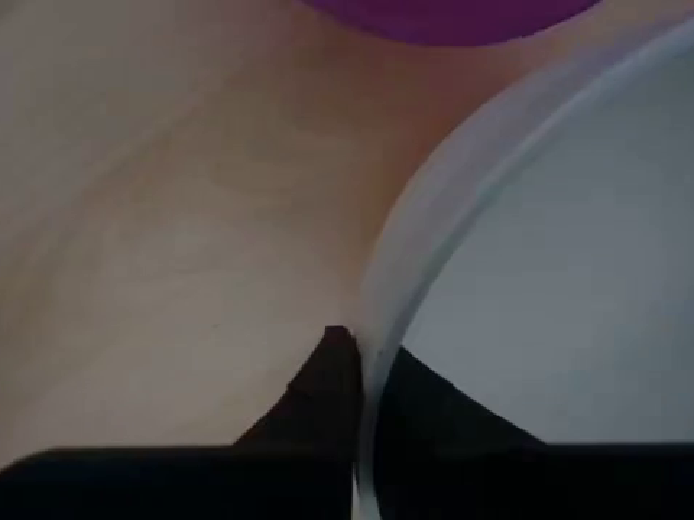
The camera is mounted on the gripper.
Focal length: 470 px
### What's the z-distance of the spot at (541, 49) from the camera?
About 14.6 cm

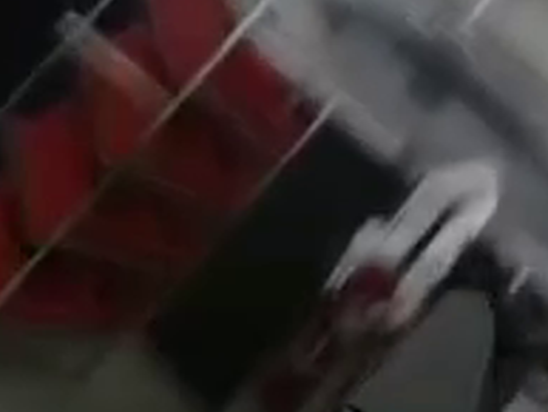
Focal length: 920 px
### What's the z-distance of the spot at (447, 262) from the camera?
About 290.2 cm

